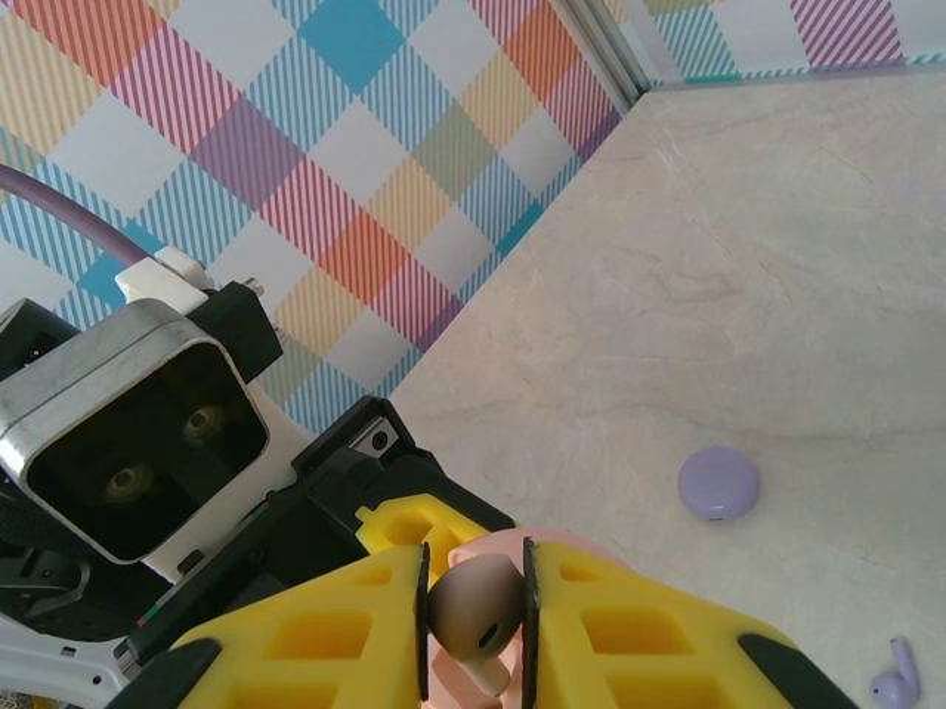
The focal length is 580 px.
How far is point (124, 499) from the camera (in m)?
0.116
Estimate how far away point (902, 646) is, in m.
0.279
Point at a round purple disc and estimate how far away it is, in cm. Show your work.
Pixel: (717, 483)
Edges: (719, 446), (719, 520)
Apparent size = 520 - 446 = 74 px
Physical size: about 4.7 cm
Depth = focal length * physical size / apparent size = 580 * 4.7 / 74 = 36.8 cm
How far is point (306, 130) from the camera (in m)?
0.642
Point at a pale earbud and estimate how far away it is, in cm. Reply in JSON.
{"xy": [478, 598], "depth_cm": 8.6}
